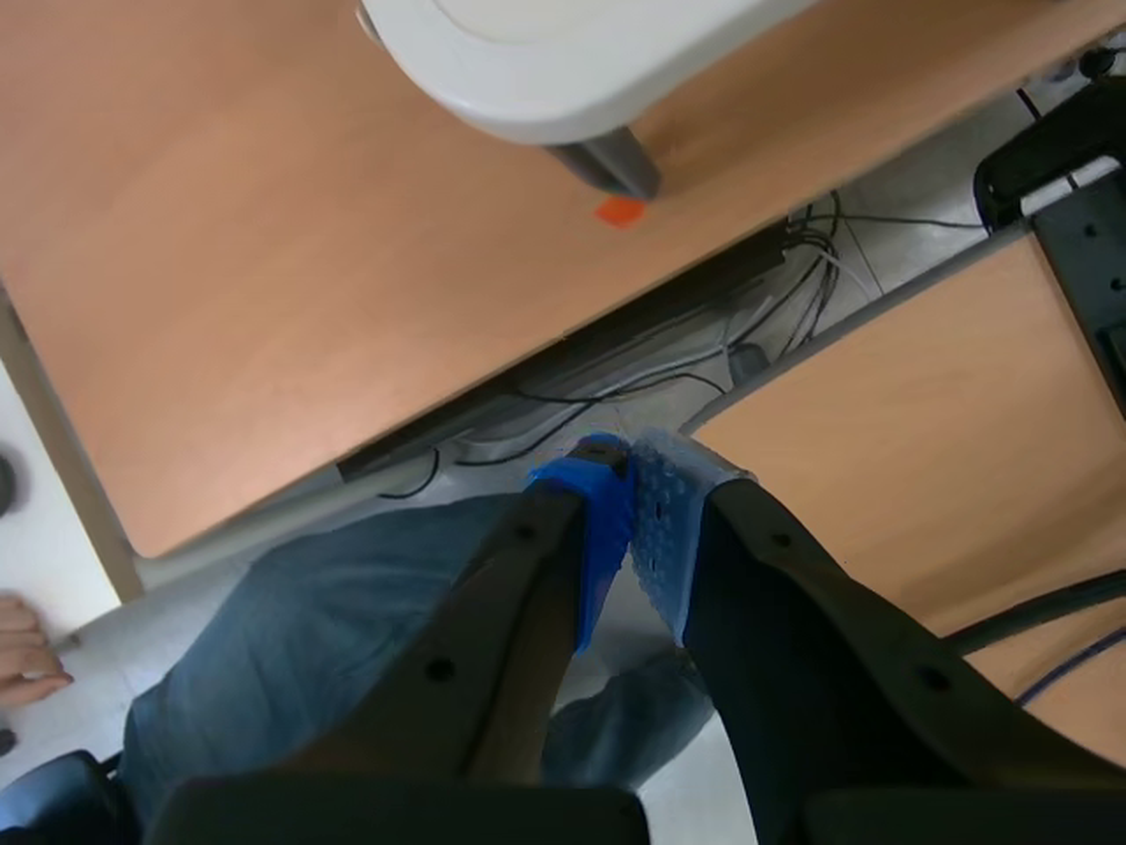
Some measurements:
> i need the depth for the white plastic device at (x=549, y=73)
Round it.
~0.20 m
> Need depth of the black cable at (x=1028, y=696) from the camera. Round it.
~0.39 m
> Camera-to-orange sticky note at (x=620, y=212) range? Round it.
~0.42 m
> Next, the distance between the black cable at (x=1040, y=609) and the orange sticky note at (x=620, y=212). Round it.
~0.32 m
